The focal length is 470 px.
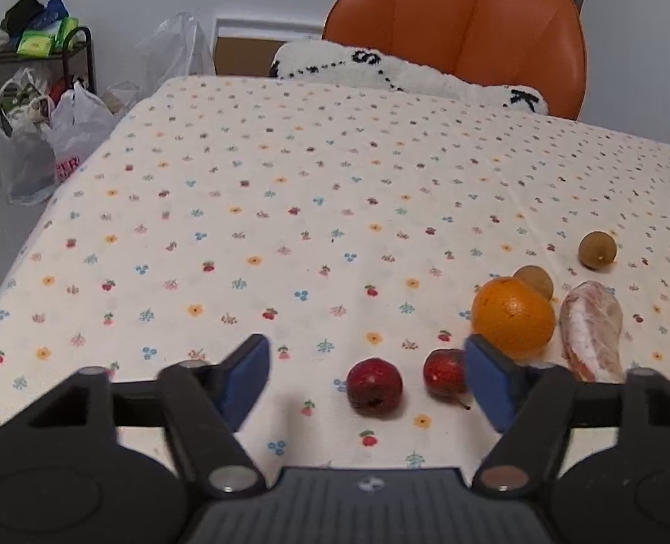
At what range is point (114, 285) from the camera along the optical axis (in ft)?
0.752

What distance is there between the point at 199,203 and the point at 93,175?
91 millimetres

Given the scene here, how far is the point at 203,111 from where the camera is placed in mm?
394

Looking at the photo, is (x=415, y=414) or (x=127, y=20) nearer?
(x=415, y=414)

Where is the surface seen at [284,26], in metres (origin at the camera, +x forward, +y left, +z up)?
(1.503, 0.196, 0.880)

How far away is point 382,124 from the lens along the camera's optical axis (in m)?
0.416

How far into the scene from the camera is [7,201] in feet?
4.619

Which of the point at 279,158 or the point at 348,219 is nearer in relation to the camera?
the point at 348,219

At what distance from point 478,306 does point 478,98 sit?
591 mm

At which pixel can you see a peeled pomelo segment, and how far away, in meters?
[591,328], 0.218 meters

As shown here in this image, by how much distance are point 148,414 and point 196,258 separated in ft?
0.555

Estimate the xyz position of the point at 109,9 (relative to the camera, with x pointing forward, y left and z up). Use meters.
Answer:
(1.392, 0.874, 0.958)

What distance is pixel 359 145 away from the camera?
37.8 centimetres

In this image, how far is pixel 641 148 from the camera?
1.621ft

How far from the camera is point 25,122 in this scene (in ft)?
3.926

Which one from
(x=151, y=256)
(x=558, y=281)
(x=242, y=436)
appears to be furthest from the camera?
(x=558, y=281)

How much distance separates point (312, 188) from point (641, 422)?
27.6 cm

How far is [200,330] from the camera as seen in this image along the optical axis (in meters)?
0.218

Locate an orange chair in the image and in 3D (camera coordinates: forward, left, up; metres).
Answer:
[454, 23], at (0.747, -0.216, 0.456)
